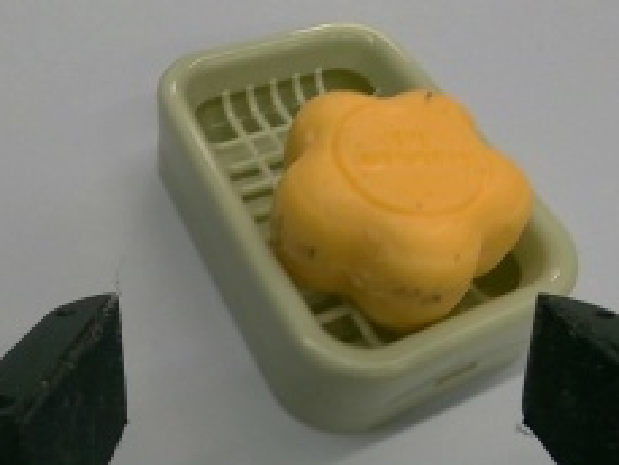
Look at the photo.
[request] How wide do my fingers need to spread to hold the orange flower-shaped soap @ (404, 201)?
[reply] About 6.1 cm.
